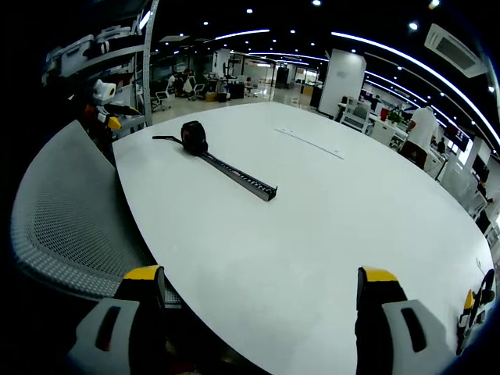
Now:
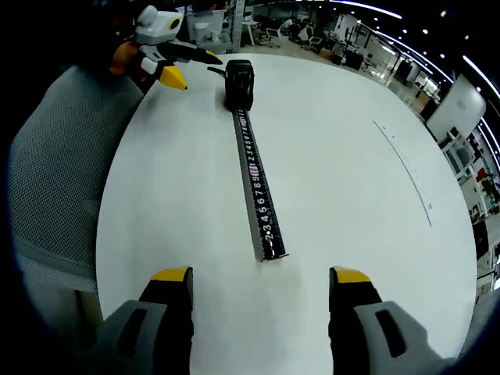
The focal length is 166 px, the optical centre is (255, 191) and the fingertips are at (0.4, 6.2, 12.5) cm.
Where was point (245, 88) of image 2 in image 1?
[201, 140]
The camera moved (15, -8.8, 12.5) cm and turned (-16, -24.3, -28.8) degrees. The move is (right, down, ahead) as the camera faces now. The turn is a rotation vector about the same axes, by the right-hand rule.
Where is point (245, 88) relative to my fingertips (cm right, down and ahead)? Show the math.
In image 1: (201, 140)
Lens distortion: noticeable, but triangulation still works here
Corrected for the turn = (201, 140) rotated by (16, 24.3, 28.8) degrees = (316, 80)
Disparity in x = 316 − 245 = 71 px
Pixels from centre = 316 − 255 = 61 px
Depth = (focal length × move right − pixels from centre × move ahead) ÷ disparity = (166 × 15 − 61 × 12.5) ÷ 71 = (2490 − 762.5) ÷ 71 = 1727.5 ÷ 71 = 24.3 cm
Right of the camera ≈ -1.7 cm
Down from the camera ≈ -17.6 cm
Offset = (right, down, depth) − fingertips = (-1.7, -17.6, 24.3) − (0.4, 6.2, 12.5) = (-2.1, -23.8, 11.8) cm
If I closed now, would that point be between the fingertips? no
